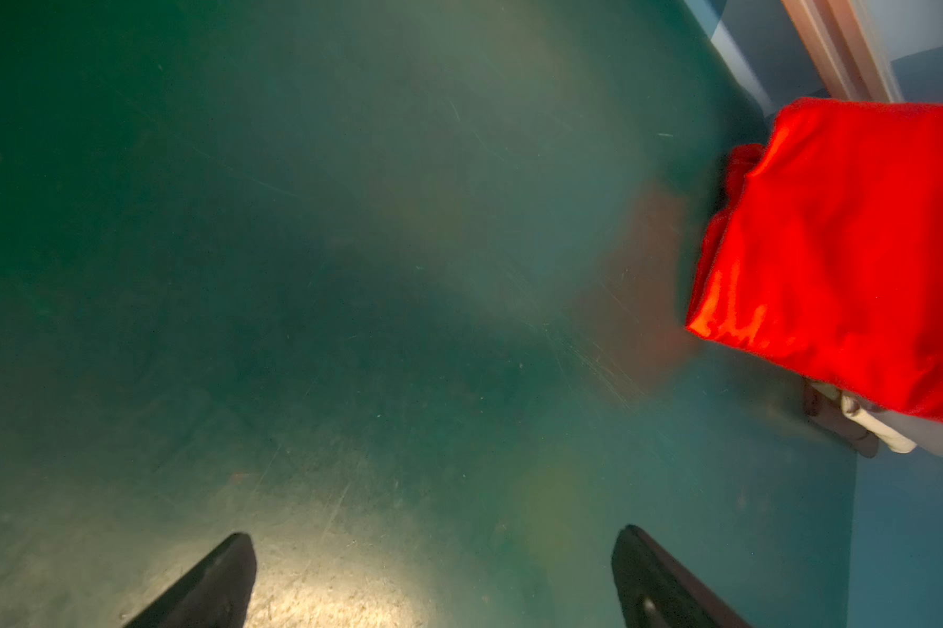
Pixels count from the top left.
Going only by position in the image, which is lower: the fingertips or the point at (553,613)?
The point at (553,613)
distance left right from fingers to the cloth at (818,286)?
Right 0.299 metres
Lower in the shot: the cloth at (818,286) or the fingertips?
The fingertips
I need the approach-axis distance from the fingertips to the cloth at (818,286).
0.188 metres
